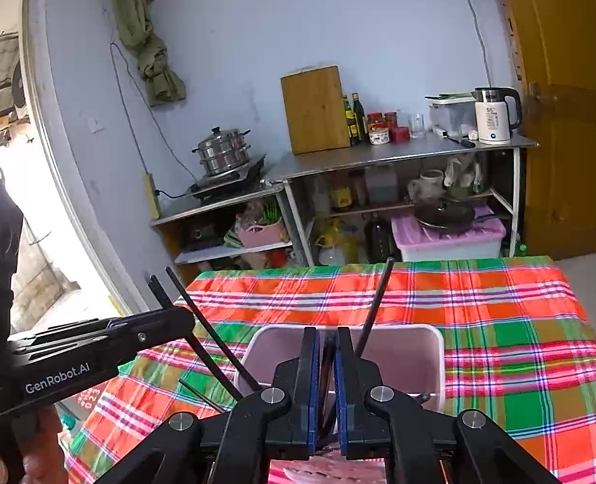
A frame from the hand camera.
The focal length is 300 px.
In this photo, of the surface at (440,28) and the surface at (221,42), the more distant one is the surface at (221,42).
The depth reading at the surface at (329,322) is 42.6 centimetres.
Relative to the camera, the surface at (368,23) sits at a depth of 118.2 centimetres.
